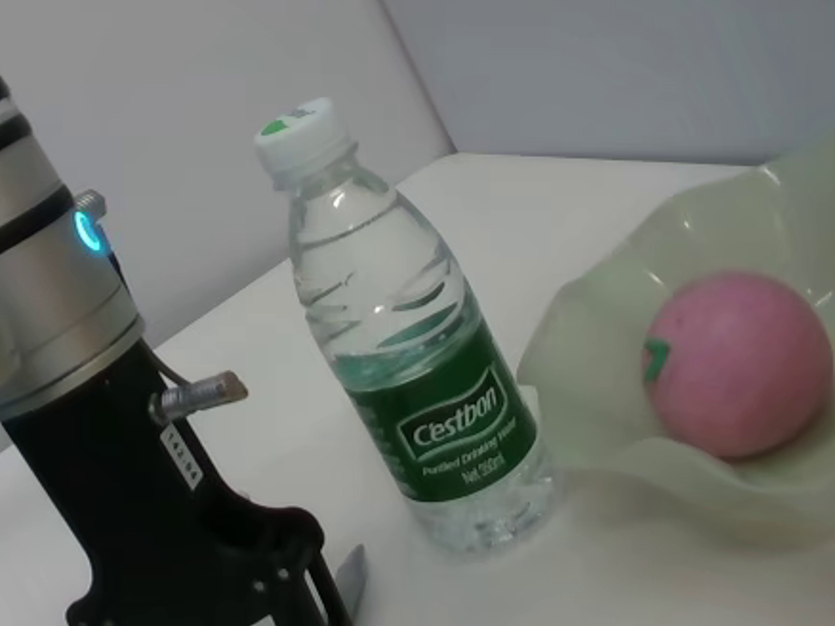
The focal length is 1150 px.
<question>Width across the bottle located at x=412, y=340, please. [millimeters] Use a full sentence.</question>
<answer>Measured across, the bottle located at x=412, y=340 comes to 58 mm.</answer>
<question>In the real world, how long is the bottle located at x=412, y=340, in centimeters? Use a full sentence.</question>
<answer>The length of the bottle located at x=412, y=340 is about 18.1 cm.</answer>
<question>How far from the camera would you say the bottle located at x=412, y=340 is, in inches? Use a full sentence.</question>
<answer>The z-distance from the camera to the bottle located at x=412, y=340 is 16.0 in.</answer>
